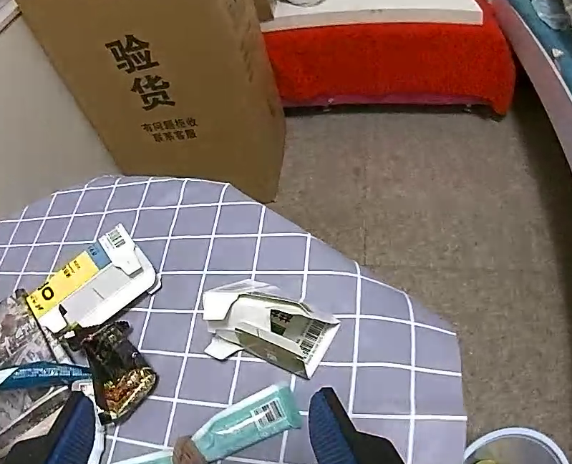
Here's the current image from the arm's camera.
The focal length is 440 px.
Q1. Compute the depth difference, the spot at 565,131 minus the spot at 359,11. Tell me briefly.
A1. Looks like -0.287 meters.

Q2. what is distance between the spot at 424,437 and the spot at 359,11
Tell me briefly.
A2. approx 1.231 meters

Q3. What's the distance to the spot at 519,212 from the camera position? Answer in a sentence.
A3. The camera is 1.151 meters from the spot at 519,212.

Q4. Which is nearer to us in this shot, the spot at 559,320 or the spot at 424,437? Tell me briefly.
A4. The spot at 424,437, by the look of it.

